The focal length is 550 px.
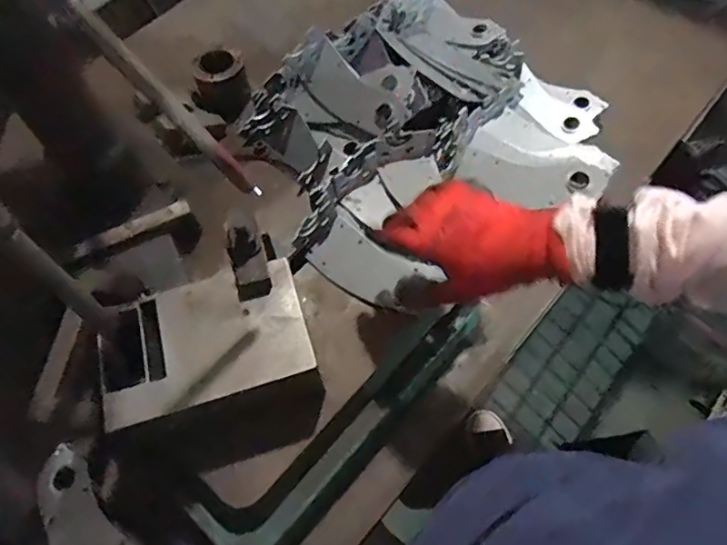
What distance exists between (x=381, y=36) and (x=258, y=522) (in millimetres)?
626

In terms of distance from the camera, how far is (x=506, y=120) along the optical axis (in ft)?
2.440

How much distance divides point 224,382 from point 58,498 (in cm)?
22.5

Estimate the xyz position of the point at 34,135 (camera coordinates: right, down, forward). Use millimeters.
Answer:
(-472, -196, 782)

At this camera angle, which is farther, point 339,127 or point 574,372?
point 574,372

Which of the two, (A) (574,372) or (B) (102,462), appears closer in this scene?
(B) (102,462)

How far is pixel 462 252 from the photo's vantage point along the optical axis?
42.7cm

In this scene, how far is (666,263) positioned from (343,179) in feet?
1.165

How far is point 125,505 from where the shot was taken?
0.523 m

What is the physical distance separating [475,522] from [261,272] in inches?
10.80

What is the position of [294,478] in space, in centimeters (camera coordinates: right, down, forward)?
(-6.5, 19.4, 51.4)

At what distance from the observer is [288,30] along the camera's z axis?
927 millimetres

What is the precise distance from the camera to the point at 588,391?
1.369 metres

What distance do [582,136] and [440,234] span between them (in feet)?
1.334

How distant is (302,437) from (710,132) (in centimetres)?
102.3

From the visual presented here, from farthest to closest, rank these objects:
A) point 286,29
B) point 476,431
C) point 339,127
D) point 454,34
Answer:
point 476,431
point 286,29
point 454,34
point 339,127

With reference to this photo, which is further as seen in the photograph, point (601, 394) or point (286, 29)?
point (601, 394)

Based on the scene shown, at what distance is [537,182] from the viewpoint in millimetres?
634

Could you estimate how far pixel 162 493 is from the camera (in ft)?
1.718

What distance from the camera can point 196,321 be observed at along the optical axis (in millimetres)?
492

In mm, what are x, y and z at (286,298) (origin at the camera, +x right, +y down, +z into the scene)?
(-71, 24, 504)

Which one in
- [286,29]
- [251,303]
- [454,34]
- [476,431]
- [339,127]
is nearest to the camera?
[251,303]

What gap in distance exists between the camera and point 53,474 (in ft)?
1.789
